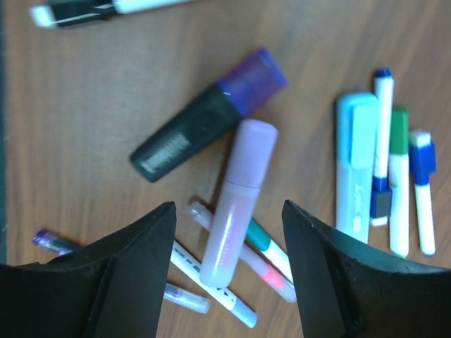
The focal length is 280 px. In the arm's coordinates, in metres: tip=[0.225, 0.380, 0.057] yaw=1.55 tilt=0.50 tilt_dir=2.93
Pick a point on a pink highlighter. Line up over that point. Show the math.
Pink highlighter: pixel (236, 211)
Going straight down, the gripper lands at: (224, 185)
Offset right in the picture: about 0.007 m
Offset up in the picture: about -0.016 m
Picture right, in the arm's axes = (cos(yaw), sin(yaw)) = (cos(1.55), sin(1.55)) = (0.021, 1.000)
Picture up, in the arm's axes = (-sin(yaw), cos(yaw)) = (-1.000, 0.021)
Move = offset right * picture right + offset up * picture up = 0.007 * (0.021, 1.000) + (-0.016) * (-1.000, 0.021) = (0.016, 0.007) m
Goal = tip + move = (0.225, 0.380) + (0.016, 0.007) = (0.241, 0.387) m
Distance to move = sqrt(0.016^2 + 0.007^2) = 0.017 m
Lined up before moving (within 0.02 m)? 0.017 < 0.02, so yes
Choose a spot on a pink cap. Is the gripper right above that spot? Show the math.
Pink cap: pixel (254, 151)
Going straight down, the gripper lands at: (224, 185)
Offset right in the picture: about 0.018 m
Offset up in the picture: about 0.022 m
Picture right, in the arm's axes = (cos(yaw), sin(yaw)) = (cos(1.55), sin(1.55)) = (0.021, 1.000)
Picture up, in the arm's axes = (-sin(yaw), cos(yaw)) = (-1.000, 0.021)
Move = offset right * picture right + offset up * picture up = 0.018 * (0.021, 1.000) + 0.022 * (-1.000, 0.021) = (-0.022, 0.018) m
Goal = tip + move = (0.225, 0.380) + (-0.022, 0.018) = (0.203, 0.398) m
Distance to move = sqrt((-0.022)^2 + 0.018^2) = 0.028 m
Lined up (within 0.02 m)? 0.028 >= 0.02, so no
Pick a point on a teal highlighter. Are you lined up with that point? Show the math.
Teal highlighter: pixel (354, 162)
Going straight down, the gripper lands at: (224, 185)
Offset right in the picture: about 0.084 m
Offset up in the picture: about 0.014 m
Picture right, in the arm's axes = (cos(yaw), sin(yaw)) = (cos(1.55), sin(1.55)) = (0.021, 1.000)
Picture up, in the arm's axes = (-sin(yaw), cos(yaw)) = (-1.000, 0.021)
Move = offset right * picture right + offset up * picture up = 0.084 * (0.021, 1.000) + 0.014 * (-1.000, 0.021) = (-0.012, 0.084) m
Goal = tip + move = (0.225, 0.380) + (-0.012, 0.084) = (0.213, 0.464) m
Distance to move = sqrt((-0.012)^2 + 0.084^2) = 0.085 m
Lined up (within 0.02 m)? 0.085 >= 0.02, so no
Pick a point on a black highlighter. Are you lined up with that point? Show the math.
Black highlighter: pixel (176, 141)
Going straight down, the gripper lands at: (224, 185)
Offset right in the picture: about -0.028 m
Offset up in the picture: about 0.029 m
Picture right, in the arm's axes = (cos(yaw), sin(yaw)) = (cos(1.55), sin(1.55)) = (0.021, 1.000)
Picture up, in the arm's axes = (-sin(yaw), cos(yaw)) = (-1.000, 0.021)
Move = offset right * picture right + offset up * picture up = -0.028 * (0.021, 1.000) + 0.029 * (-1.000, 0.021) = (-0.030, -0.027) m
Goal = tip + move = (0.225, 0.380) + (-0.030, -0.027) = (0.195, 0.353) m
Distance to move = sqrt((-0.030)^2 + (-0.027)^2) = 0.040 m
Lined up (within 0.02 m)? 0.040 >= 0.02, so no
